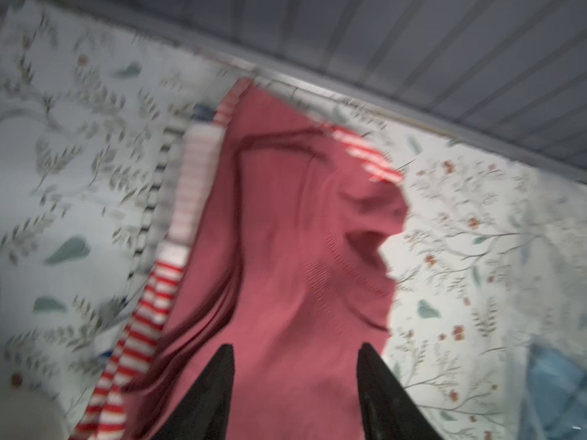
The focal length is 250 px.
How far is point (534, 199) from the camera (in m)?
0.37
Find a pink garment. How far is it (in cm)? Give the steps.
Position in the image: (287, 288)
Edges: (188, 262), (385, 341)
Span in pixels = √((385 - 188)² + (341 - 262)²) = 212 px
Physical span ≈ 15.5 cm
Depth = focal length × physical span / span in pixels = 250 × 15.5 / 212 = 18.3 cm
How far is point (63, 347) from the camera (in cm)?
19.1
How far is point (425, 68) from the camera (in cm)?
31.5
